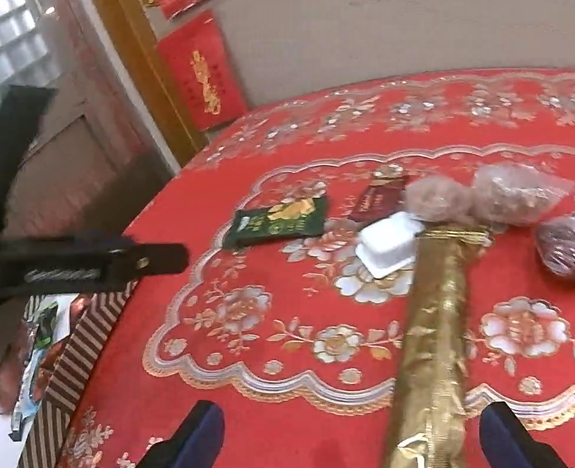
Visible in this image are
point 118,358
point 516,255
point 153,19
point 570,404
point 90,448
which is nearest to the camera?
point 570,404

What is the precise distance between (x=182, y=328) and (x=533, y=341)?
258 mm

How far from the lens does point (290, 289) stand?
0.884ft

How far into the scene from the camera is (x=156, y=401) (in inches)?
9.35

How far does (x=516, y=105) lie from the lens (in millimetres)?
380

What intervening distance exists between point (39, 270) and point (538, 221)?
1.001 ft

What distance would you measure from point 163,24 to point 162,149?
0.309 metres

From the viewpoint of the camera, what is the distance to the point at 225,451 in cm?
18.5

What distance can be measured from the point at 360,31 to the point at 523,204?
0.528 meters

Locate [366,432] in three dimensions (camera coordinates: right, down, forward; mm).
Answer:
(38, 100, 162)

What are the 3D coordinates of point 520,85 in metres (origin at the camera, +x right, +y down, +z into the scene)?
(0.324, -0.239, 0.429)

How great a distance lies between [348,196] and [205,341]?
7.15 inches

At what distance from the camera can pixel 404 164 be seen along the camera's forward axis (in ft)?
1.146

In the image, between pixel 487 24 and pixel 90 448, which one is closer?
pixel 90 448

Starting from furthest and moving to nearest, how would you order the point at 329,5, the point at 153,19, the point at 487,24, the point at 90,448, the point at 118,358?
the point at 153,19 > the point at 329,5 > the point at 487,24 > the point at 118,358 > the point at 90,448

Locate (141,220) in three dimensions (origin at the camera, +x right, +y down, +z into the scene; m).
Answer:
(-0.222, -0.027, 0.525)

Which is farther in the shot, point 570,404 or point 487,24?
point 487,24

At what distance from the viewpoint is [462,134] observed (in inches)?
14.15

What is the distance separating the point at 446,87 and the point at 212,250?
0.417m

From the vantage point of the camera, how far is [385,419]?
0.537ft

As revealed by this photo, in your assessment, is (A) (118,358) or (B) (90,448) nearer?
(B) (90,448)

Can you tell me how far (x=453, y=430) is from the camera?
123mm

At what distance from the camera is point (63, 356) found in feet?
0.897
